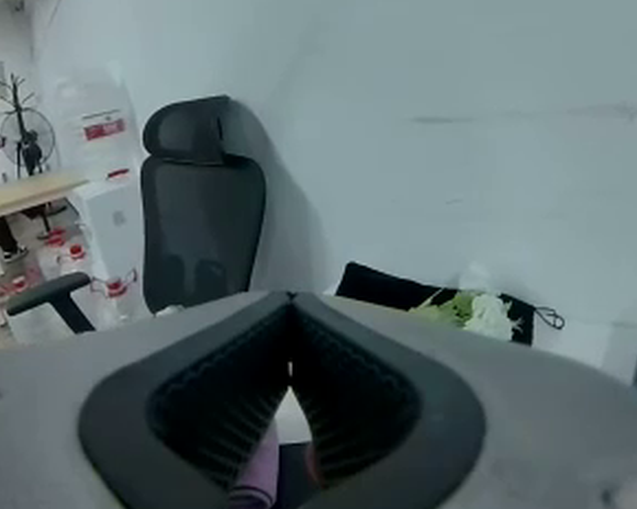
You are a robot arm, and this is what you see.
Along the optical axis, the point at (77, 80) lies beyond the point at (442, 126) by 60 cm.
Looking through the camera, the point at (383, 185) is about 59 cm away.
The camera is separated from the point at (99, 150) by 121 cm.
The point at (249, 49) is at a depth of 64 cm.
The real-world distance between the point at (249, 49) and the point at (99, 150) is approximately 96 cm.
In camera coordinates, the point at (409, 25) has a depth of 42 cm.
Taking depth into account, the point at (383, 185) and the point at (409, 25) are 28 cm apart.
The point at (323, 73) appears at a camera distance of 55 cm.
